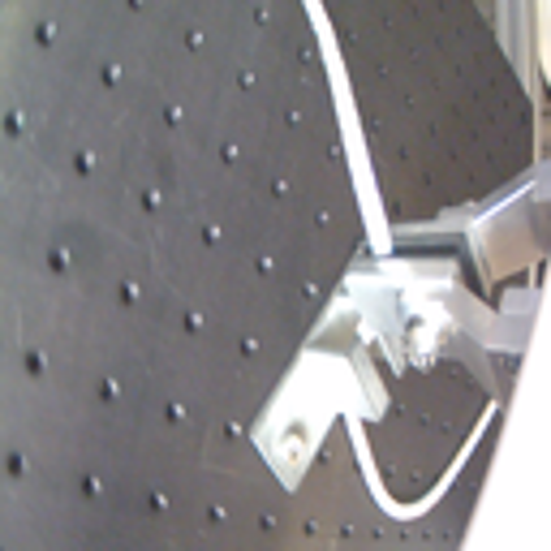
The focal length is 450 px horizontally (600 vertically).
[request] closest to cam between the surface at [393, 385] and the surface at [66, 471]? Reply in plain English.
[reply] the surface at [66, 471]
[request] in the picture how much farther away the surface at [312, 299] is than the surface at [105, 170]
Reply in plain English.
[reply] It's 51 millimetres farther away.
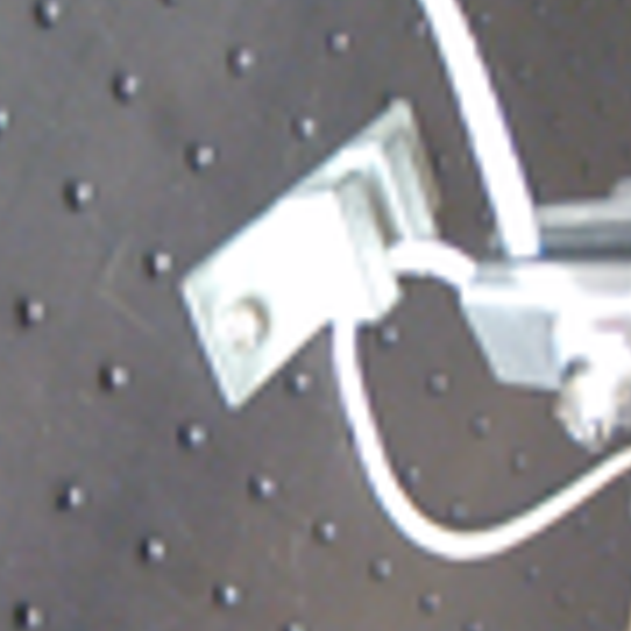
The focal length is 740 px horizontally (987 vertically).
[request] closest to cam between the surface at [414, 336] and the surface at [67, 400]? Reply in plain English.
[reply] the surface at [67, 400]
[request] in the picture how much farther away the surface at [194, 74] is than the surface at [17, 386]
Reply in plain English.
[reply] It's 26 millimetres farther away.
